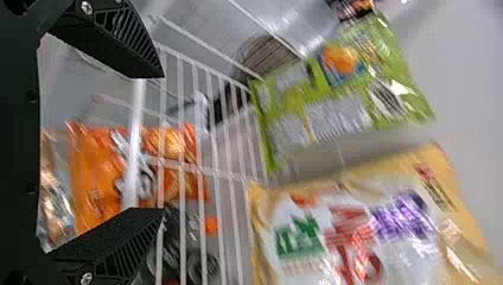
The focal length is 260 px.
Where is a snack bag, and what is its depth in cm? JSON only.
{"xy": [363, 227], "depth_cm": 25.7}
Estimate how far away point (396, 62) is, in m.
0.31
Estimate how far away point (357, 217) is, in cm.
26.4
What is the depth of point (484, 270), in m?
0.22
